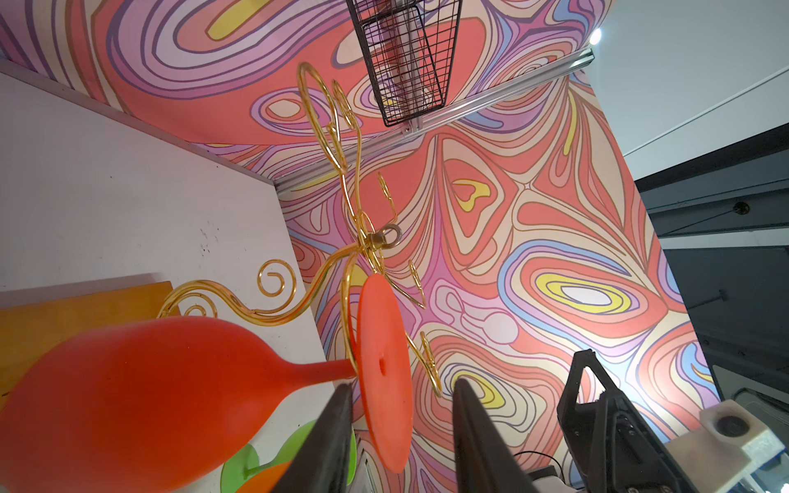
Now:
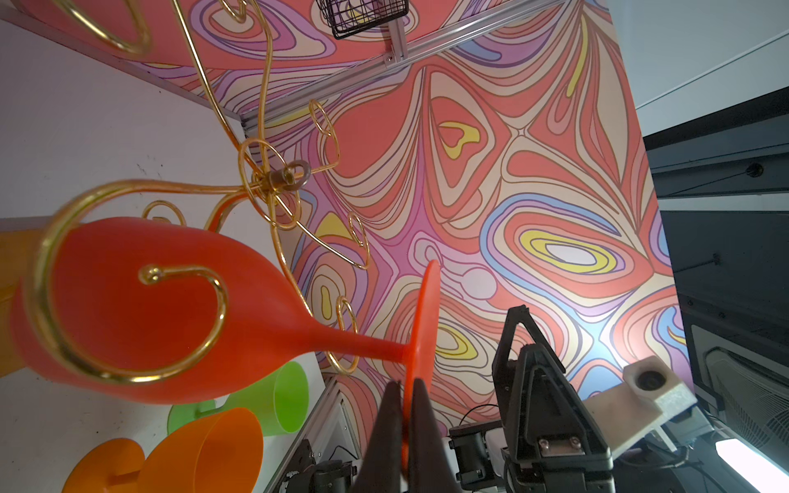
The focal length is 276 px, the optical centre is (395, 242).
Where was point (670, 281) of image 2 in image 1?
[685, 318]
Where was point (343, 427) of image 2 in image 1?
[368, 490]
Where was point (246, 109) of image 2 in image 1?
[279, 175]
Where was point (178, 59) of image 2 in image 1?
[233, 140]
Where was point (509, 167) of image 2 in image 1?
[519, 216]
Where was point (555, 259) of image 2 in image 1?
[571, 300]
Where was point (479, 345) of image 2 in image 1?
[506, 392]
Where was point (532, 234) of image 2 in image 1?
[547, 278]
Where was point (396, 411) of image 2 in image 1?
on the gripper
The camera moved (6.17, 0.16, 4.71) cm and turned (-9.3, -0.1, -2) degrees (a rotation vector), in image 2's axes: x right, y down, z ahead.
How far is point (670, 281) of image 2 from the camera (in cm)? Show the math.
Match in image 1: (685, 318)
Lens distortion: small
With the camera's turn undone = (685, 318) rotated by (9.3, 0.1, 2) degrees = (674, 281)
Disparity in x = 674 - 670 = 4 px, too small to triangulate
Estimated depth ~ 67.5 cm
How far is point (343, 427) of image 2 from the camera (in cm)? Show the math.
Match in image 1: (368, 490)
Lens distortion: small, but non-square pixels can throw off triangulation
Estimated depth ~ 78.8 cm
